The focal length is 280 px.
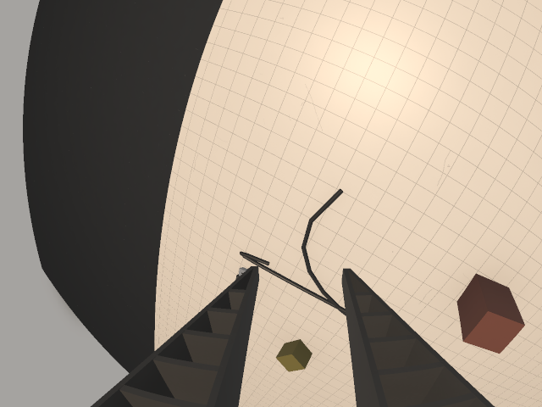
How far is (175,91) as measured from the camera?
1428 mm

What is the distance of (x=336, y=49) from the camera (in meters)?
0.171

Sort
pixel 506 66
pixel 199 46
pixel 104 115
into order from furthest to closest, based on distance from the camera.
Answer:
pixel 104 115, pixel 199 46, pixel 506 66

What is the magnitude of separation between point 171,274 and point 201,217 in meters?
0.108

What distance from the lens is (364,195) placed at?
0.195 metres

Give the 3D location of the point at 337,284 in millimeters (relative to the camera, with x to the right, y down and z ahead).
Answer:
(56, 69, 227)

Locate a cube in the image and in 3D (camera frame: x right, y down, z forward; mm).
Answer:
(294,355), at (20, 150, 249)

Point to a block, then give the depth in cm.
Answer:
[489,315], 12.9 cm

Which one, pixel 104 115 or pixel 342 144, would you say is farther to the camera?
pixel 104 115

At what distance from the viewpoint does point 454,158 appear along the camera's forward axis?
157mm

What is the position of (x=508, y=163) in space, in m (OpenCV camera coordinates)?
(0.158, -0.028, 0.139)

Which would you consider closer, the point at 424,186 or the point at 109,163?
the point at 424,186

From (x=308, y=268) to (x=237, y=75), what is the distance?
171 mm

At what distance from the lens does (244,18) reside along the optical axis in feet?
0.633

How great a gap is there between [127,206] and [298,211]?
6.736 ft

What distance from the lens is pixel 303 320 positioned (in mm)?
257

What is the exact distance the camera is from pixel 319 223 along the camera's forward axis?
0.218 metres

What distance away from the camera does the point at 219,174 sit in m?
0.248

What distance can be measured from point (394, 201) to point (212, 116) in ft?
0.540
